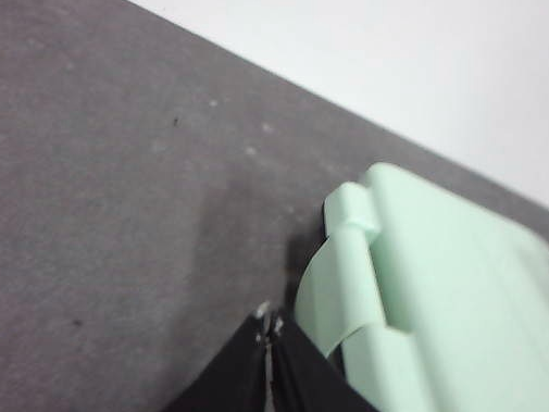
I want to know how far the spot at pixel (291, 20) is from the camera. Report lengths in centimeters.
That's 66.6 cm.
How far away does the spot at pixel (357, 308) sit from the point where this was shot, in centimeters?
The camera is 22.6 cm from the spot at pixel (357, 308).
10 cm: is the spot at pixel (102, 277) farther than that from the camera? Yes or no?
yes
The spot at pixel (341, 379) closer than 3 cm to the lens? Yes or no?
no
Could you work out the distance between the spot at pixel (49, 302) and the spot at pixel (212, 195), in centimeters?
Approximately 16.3 cm.
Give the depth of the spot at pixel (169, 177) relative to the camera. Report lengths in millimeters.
Roughly 372 mm.
